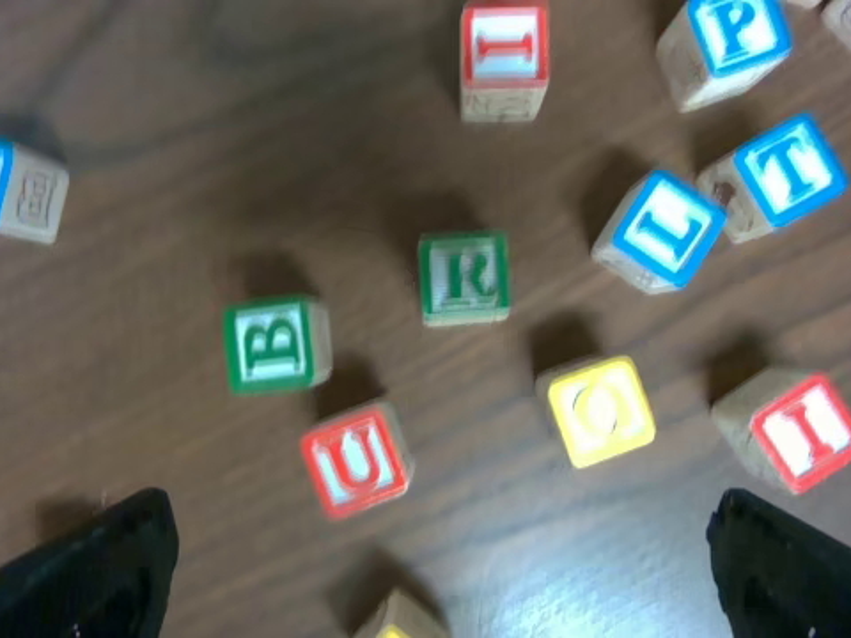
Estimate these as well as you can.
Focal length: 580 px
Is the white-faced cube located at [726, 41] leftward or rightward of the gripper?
right
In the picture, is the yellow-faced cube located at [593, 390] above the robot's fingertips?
yes
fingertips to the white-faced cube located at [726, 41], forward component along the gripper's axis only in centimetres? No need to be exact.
15
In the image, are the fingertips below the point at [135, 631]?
no
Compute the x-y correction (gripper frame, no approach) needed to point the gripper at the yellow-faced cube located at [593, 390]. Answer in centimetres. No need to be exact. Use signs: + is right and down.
[5, 3]
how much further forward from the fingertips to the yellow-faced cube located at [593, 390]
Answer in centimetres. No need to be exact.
9
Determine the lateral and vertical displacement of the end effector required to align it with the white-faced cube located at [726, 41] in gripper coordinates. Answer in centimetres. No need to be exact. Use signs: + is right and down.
[10, -7]
